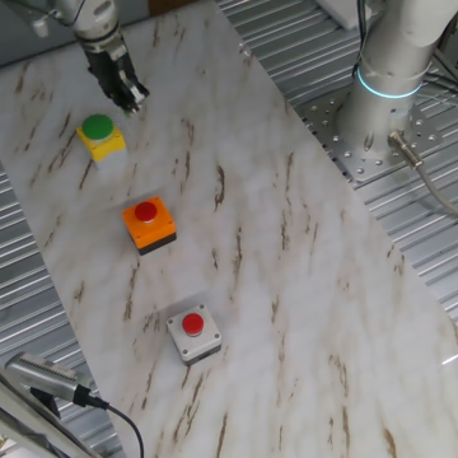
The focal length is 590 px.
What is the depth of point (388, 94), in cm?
108.8
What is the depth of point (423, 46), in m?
0.989
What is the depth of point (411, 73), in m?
1.041
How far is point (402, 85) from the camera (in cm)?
106.7
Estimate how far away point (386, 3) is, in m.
0.953
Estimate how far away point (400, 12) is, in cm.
92.3
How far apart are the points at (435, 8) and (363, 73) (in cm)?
20.2
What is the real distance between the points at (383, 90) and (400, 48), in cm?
10.4
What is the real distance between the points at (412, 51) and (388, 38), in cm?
4.7
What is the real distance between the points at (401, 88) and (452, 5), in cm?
18.1
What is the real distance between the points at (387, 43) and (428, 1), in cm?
11.6
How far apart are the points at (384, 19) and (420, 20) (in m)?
0.071
